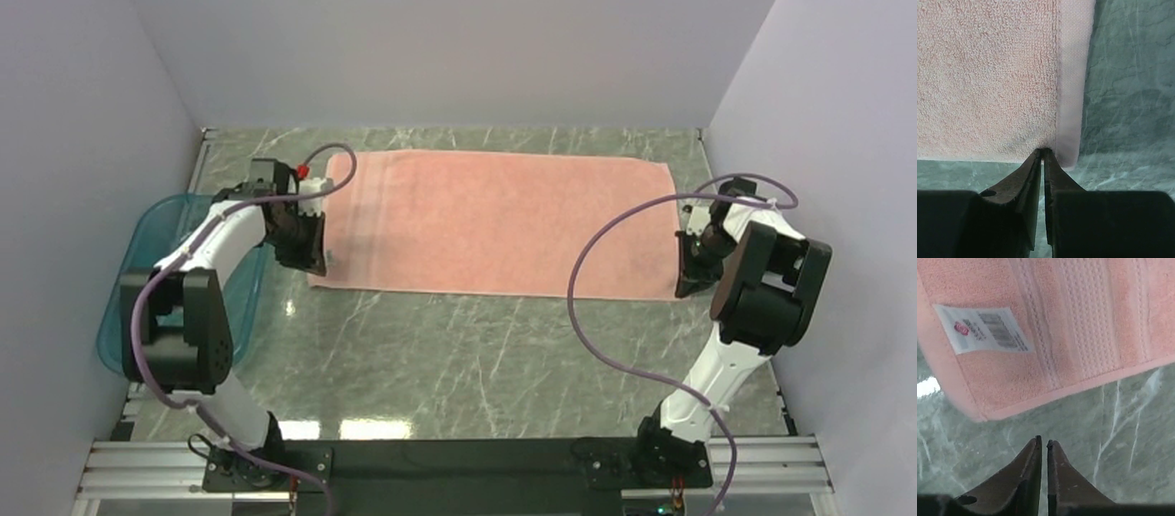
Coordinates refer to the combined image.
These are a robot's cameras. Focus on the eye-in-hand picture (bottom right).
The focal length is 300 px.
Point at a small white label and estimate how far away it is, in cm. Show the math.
Position in the image: (985, 328)
Edge pixels: (982, 308), (982, 350)
Size in pixels = 350 - 308 = 42 px
Physical size ≈ 2.3 cm
Depth = focal length × physical size / size in pixels = 300 × 2.3 / 42 = 16.4 cm
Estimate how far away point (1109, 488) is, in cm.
25.7
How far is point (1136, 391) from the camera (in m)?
0.216
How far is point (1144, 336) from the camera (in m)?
0.197
